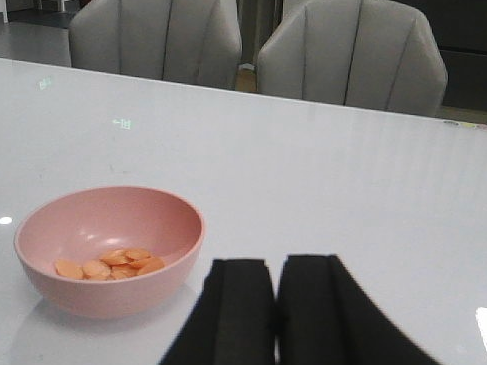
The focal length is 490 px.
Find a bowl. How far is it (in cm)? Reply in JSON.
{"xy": [88, 223], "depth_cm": 41.9}
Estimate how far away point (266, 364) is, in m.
0.083
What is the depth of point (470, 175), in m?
0.667
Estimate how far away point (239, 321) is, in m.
0.093
